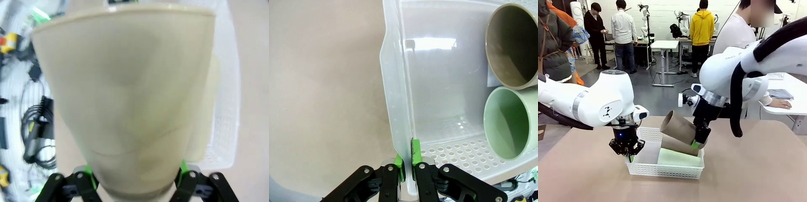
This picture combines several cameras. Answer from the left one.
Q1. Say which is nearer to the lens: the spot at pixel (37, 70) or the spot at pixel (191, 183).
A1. spot at pixel (191, 183)

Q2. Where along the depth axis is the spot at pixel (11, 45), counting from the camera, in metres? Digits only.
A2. 0.446

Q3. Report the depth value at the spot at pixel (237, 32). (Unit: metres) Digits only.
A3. 0.259

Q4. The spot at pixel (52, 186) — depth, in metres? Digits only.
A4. 0.075

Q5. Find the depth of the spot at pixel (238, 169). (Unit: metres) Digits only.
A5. 0.260

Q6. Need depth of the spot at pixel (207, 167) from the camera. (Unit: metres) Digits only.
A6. 0.269

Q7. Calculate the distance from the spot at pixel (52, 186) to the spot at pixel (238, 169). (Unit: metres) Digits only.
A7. 0.344

